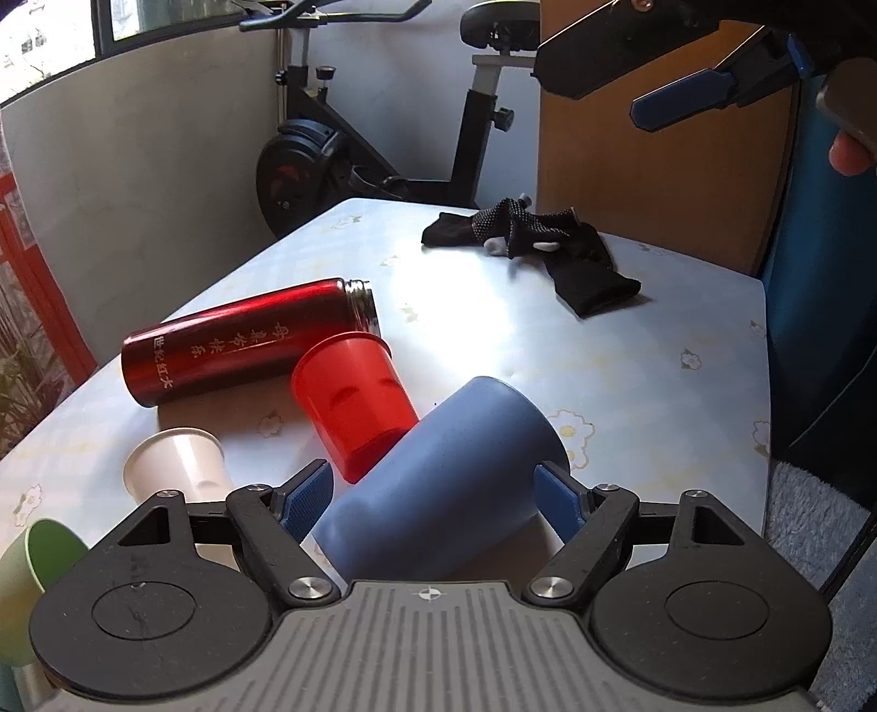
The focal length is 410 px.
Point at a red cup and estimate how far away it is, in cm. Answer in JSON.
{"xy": [350, 406], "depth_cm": 20.2}
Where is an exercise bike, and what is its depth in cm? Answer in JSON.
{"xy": [471, 137], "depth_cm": 77.2}
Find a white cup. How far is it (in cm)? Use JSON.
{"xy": [175, 466], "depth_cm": 16.7}
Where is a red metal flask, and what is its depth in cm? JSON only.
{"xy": [246, 348], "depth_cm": 25.6}
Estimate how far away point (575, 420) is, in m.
0.239
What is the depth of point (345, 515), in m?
0.142
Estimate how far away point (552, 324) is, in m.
0.311
